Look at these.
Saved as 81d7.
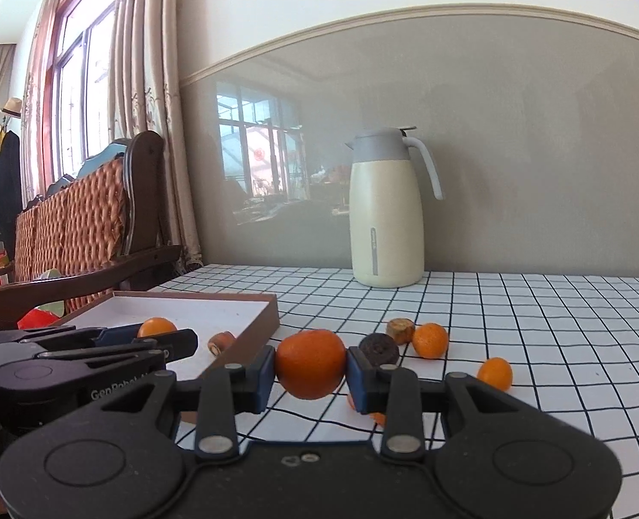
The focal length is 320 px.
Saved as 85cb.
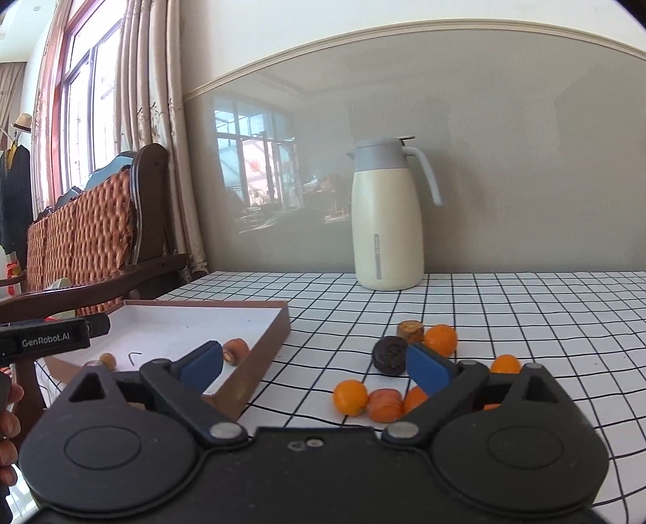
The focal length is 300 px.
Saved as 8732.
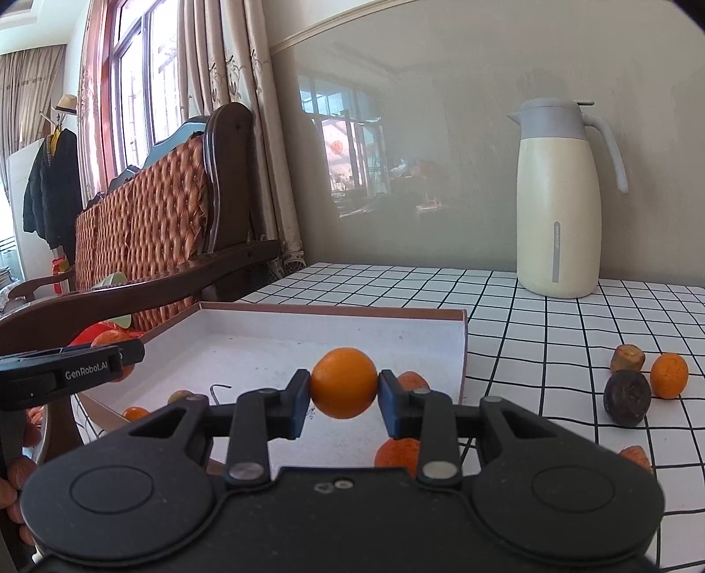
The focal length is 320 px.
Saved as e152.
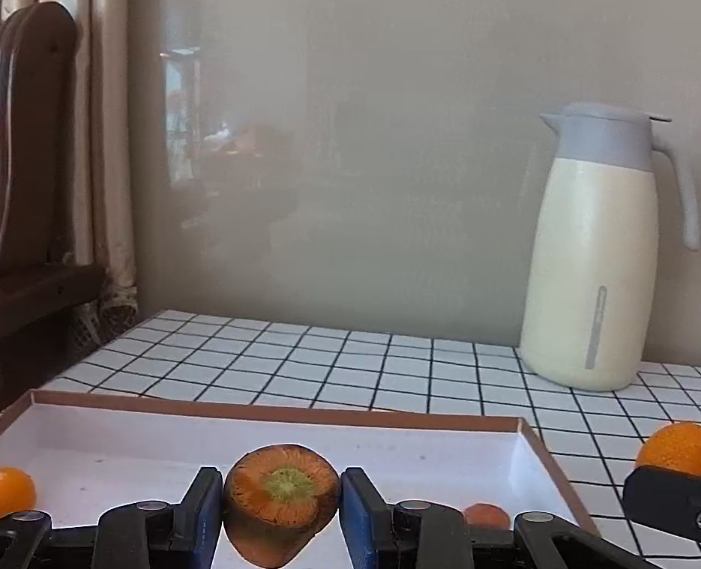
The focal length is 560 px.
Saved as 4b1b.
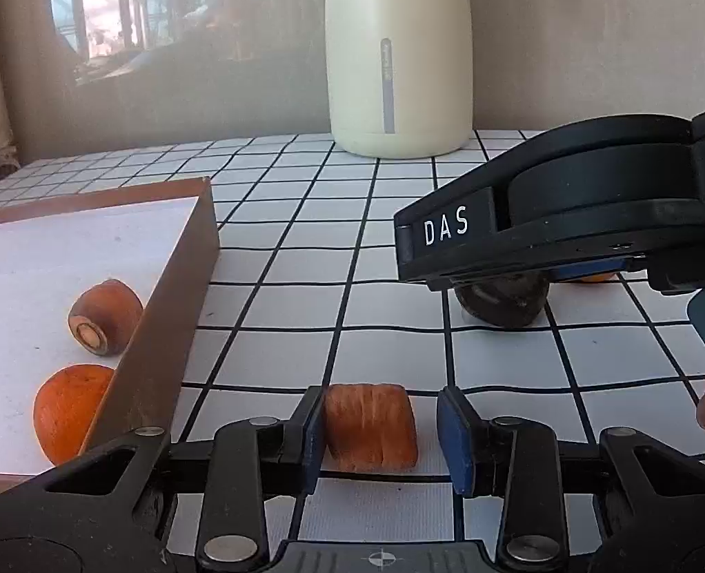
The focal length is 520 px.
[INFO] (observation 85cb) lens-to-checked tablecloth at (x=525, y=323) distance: 337 mm
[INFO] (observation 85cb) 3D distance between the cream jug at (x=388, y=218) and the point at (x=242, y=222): 439 mm
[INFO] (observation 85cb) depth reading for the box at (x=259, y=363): 307 mm
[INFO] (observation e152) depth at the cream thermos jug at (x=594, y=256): 487 mm
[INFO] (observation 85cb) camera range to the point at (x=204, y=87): 723 mm
